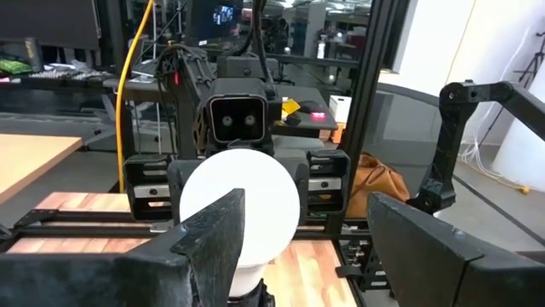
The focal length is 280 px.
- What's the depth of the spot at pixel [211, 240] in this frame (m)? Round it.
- 0.07 meters.
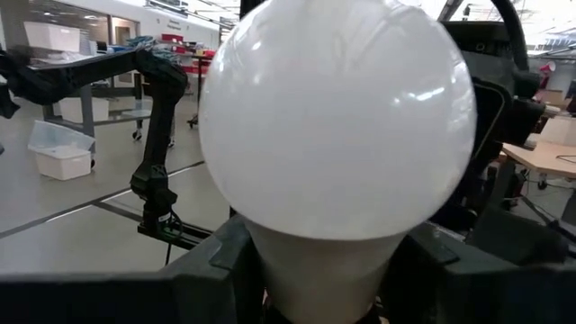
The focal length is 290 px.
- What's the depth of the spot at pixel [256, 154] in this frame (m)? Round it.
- 0.06 meters.
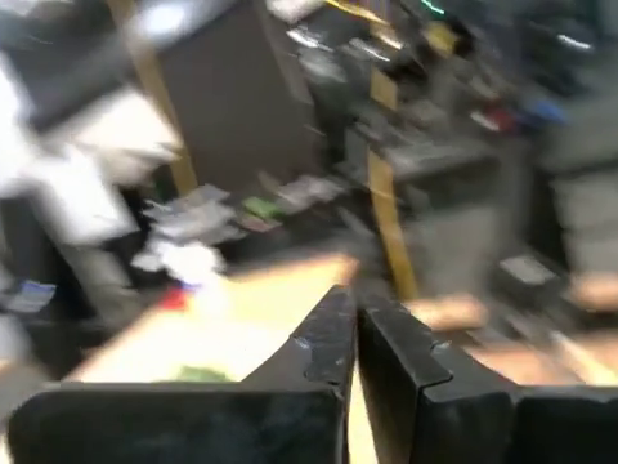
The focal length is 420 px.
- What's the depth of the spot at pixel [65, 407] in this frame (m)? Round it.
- 0.03 meters.
